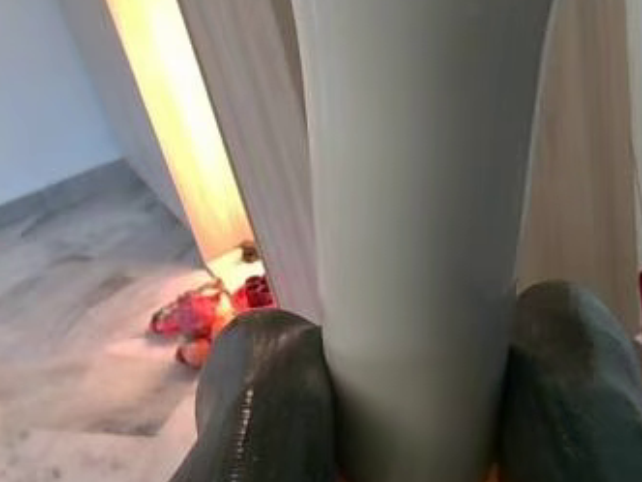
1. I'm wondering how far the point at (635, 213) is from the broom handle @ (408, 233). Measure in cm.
112 cm.
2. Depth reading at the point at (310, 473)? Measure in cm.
7 cm.
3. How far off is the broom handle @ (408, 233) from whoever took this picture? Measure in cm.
7 cm.
